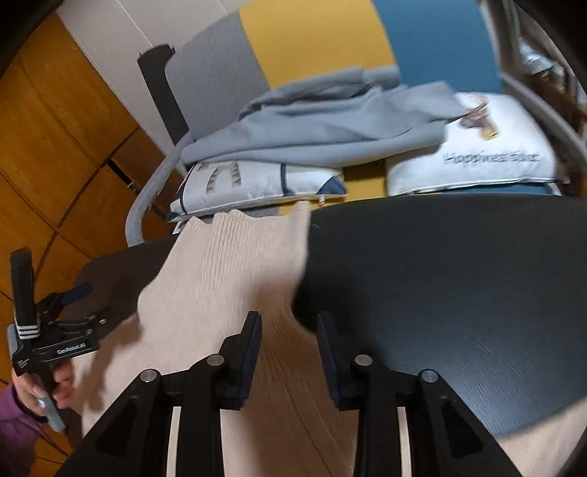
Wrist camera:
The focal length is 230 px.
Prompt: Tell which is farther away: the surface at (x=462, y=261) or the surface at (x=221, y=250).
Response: the surface at (x=221, y=250)

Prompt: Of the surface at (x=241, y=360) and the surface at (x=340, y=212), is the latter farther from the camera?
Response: yes

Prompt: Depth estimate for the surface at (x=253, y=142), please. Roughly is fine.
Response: about 0.49 m

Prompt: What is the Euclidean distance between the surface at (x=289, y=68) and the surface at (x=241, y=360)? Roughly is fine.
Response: about 0.70 m

